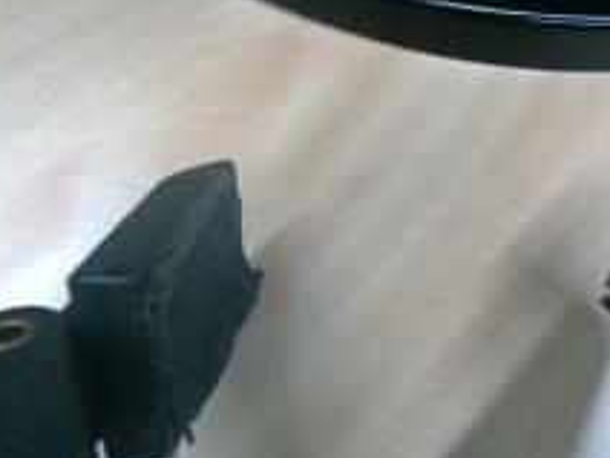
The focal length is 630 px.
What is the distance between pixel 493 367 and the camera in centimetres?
10.1

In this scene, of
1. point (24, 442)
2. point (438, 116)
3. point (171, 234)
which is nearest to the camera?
point (24, 442)

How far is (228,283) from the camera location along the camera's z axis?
0.09 meters

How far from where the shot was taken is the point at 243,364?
0.10m

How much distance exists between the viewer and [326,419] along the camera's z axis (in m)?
0.10

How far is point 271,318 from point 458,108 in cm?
5.7

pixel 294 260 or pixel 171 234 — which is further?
pixel 294 260

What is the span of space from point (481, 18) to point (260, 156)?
0.06m

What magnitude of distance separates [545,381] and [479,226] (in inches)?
1.18

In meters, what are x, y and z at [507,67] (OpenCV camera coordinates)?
(0.044, -0.035, 0.129)

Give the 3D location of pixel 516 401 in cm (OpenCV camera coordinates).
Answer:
(3.5, 2.8, 9.8)

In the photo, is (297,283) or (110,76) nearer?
(297,283)

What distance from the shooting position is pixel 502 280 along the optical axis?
0.353ft

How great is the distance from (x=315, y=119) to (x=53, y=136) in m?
0.05

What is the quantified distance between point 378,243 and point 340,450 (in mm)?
36

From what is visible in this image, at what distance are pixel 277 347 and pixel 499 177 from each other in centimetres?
5.3

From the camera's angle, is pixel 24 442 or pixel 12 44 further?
pixel 12 44

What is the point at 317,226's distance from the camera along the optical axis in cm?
11.3

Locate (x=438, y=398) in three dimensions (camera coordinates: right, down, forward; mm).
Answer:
(22, 27, 99)

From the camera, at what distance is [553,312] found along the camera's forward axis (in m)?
0.10

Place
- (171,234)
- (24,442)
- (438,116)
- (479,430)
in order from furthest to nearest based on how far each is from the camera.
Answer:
(438,116) > (479,430) > (171,234) > (24,442)

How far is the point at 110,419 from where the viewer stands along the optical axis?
0.07 m

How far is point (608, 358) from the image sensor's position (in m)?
0.10
